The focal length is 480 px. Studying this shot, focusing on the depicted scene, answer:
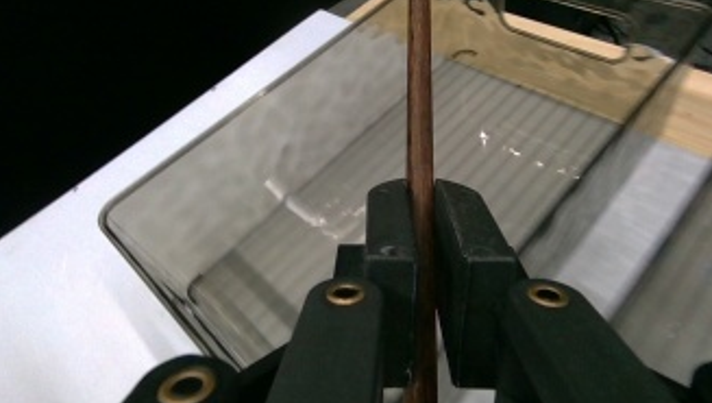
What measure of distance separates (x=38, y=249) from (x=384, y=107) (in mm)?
245

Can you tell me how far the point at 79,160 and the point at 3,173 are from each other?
0.071 metres

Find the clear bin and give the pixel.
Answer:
(238, 238)

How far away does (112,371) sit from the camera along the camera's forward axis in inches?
9.93

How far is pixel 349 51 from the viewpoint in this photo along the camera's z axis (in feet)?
0.894

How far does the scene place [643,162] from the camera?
0.255m

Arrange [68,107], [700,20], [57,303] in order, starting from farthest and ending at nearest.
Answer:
[68,107] > [57,303] > [700,20]

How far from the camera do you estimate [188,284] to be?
266mm

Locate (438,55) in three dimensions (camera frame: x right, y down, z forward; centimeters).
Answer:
(6.0, -10.5, 33.6)

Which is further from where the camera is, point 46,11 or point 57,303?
point 46,11

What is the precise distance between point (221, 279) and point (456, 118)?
0.572 ft

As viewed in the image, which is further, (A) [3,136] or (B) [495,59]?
(A) [3,136]

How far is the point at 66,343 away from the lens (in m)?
0.269

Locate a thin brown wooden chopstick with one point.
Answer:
(416,86)

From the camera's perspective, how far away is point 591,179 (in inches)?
7.09

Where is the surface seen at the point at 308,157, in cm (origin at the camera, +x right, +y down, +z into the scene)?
(-2.9, -2.7, 28.9)

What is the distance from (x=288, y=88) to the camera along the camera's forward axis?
253 millimetres

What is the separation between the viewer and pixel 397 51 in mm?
302

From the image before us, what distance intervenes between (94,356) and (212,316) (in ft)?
0.222
